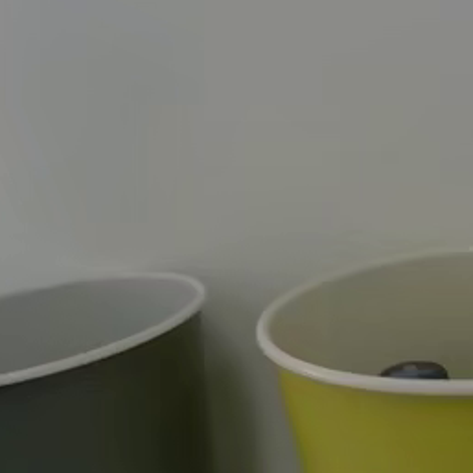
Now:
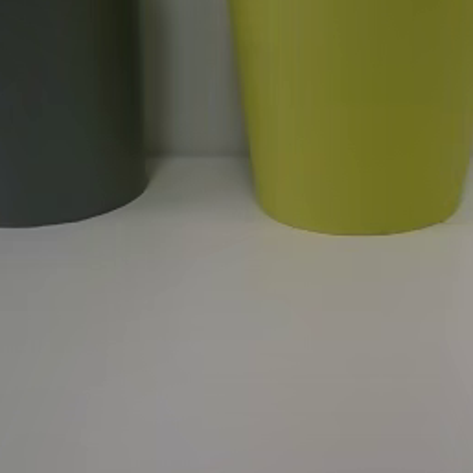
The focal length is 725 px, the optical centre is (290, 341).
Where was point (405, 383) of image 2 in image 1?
out of view
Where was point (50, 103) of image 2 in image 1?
out of view
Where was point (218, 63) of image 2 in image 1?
hidden
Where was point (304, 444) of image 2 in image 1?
out of view
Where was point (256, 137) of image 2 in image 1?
out of view
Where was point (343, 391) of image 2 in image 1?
out of view
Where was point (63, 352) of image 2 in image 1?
out of view
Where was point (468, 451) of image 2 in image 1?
out of view
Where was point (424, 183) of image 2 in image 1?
out of view
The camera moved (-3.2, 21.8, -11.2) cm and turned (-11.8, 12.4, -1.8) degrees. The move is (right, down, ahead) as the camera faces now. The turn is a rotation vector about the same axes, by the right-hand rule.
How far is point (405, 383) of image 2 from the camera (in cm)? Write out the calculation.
Match in image 1: out of view, so can't triangulate
Depth by eye ≈ 34.6 cm
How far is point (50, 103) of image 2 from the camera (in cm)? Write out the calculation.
Match in image 1: out of view, so can't triangulate
Depth by eye ≈ 48.4 cm
